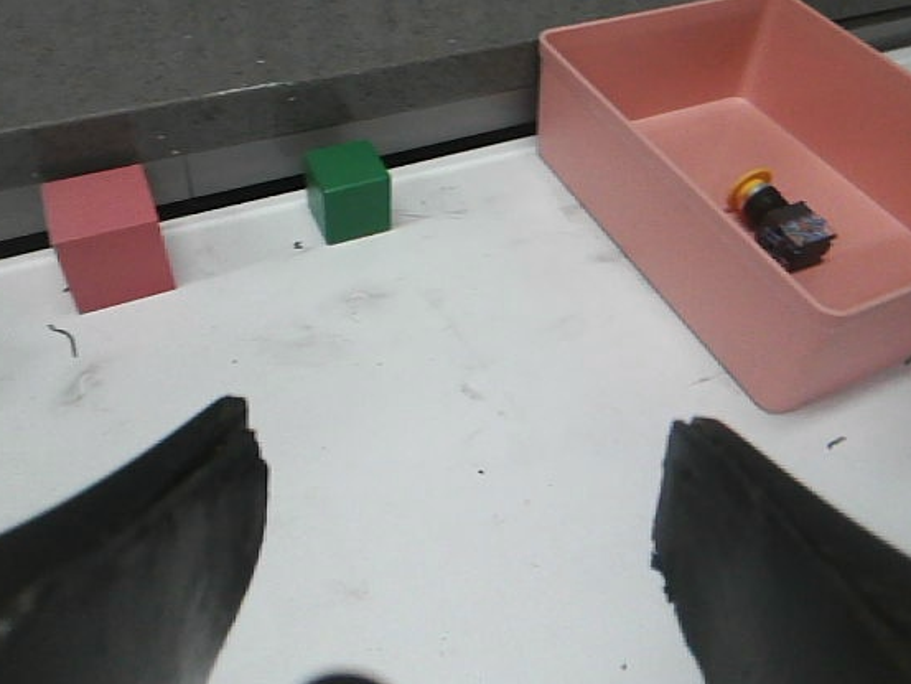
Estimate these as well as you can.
Prompt: If I'm facing the camera, should I look to my right or left of the green cube at (348, 183) to find the pink block at (102, 223)?
Response: Right.

Prompt: Which direction, right or left as seen by the camera, moves the pink block at (102, 223) horizontally farther from the green cube at (348, 183)?
Response: Left.

